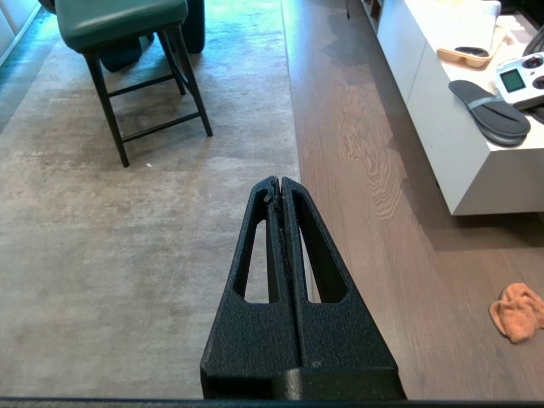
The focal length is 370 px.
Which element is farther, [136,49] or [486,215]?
[136,49]

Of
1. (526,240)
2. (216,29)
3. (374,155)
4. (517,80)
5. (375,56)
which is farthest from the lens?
(216,29)

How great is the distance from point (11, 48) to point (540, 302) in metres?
2.752

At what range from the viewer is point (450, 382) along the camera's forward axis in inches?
40.68

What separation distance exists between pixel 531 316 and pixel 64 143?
1.949 metres

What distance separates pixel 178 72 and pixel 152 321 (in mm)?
1170

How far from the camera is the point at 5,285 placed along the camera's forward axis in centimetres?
124.1

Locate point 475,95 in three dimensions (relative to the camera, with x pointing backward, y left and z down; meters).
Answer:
(-1.111, -0.590, -0.316)

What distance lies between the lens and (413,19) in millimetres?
1487

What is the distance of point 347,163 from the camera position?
1.558 m

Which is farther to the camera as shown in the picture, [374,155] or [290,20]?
[290,20]

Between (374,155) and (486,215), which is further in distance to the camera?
(374,155)

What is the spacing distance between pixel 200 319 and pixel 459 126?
1.014m

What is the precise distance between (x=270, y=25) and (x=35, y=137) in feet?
4.972

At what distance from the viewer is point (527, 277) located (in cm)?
122.4

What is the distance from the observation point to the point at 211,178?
5.004 feet

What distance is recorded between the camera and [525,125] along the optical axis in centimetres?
101.5

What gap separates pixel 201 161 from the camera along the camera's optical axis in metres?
1.592

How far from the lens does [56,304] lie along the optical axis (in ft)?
3.925

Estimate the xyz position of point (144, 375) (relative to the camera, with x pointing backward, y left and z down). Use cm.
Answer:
(-105.8, 38.4, 51.7)

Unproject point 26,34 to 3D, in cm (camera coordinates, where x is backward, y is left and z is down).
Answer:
(-237.8, 166.7, -115.1)

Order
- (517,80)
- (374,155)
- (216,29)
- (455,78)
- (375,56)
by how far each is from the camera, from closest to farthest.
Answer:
1. (517,80)
2. (455,78)
3. (374,155)
4. (375,56)
5. (216,29)

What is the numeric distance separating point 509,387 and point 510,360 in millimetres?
77
